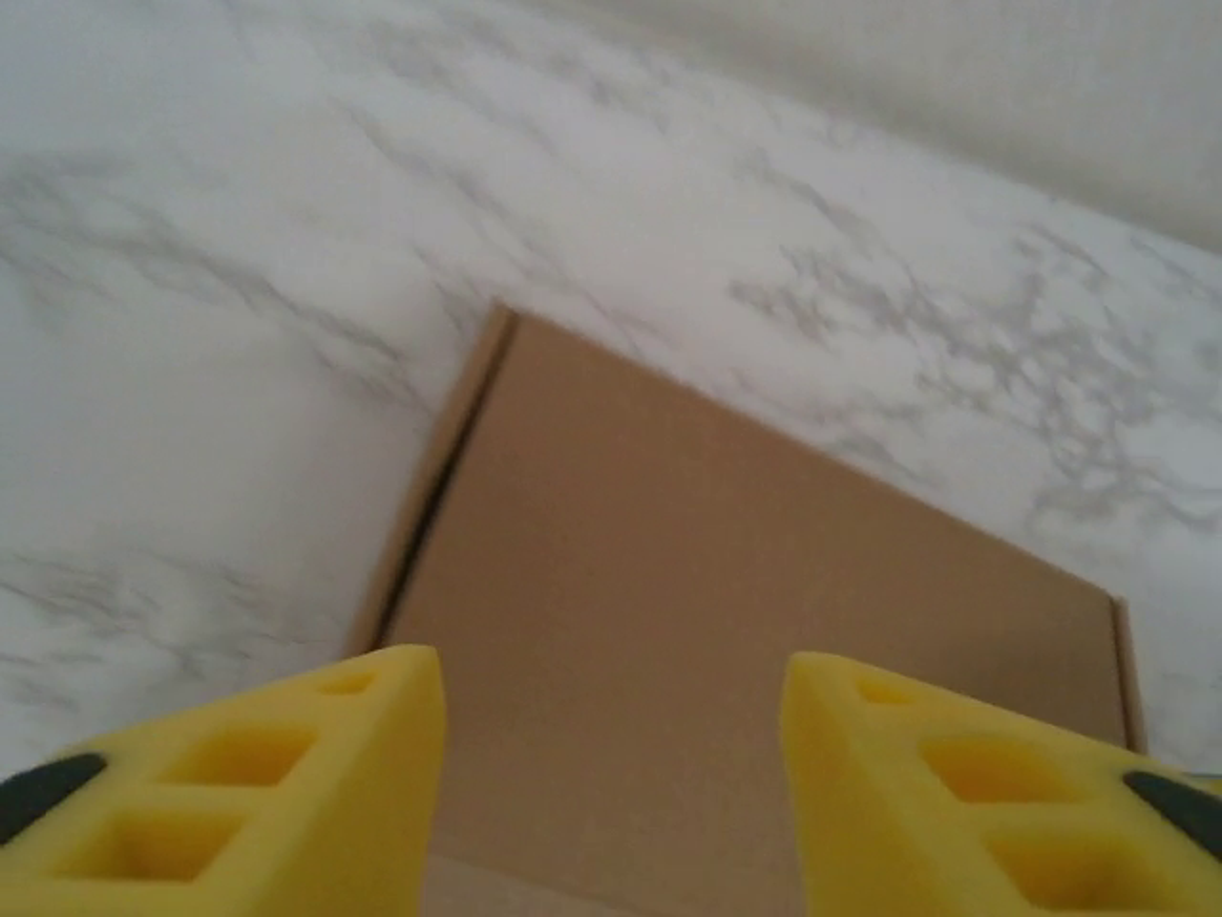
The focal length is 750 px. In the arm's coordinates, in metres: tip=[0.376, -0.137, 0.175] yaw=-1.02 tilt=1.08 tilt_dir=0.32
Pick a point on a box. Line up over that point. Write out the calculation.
Box: pixel (617, 554)
Going straight down, the gripper lands at: (446, 774)
Gap right in the image ≈ 0.045 m
Gap up in the image ≈ 0.066 m
Image right, in the arm's axes = (cos(yaw), sin(yaw)) = (cos(-1.02), sin(-1.02)) = (0.523, -0.852)
Image up, in the arm's axes = (-sin(yaw), cos(yaw)) = (0.852, 0.523)
Move = gap right × image right + gap up × image up = 0.045 × (0.523, -0.852) + 0.066 × (0.852, 0.523) = (0.080, -0.004) m
Goal = tip + move = (0.376, -0.137) + (0.080, -0.004) = (0.456, -0.141) m
Length of the move = √(0.080² + (-0.004)²) = 0.080 m
Lined up already (within 0.02 m)? 0.080 ≥ 0.02, so no
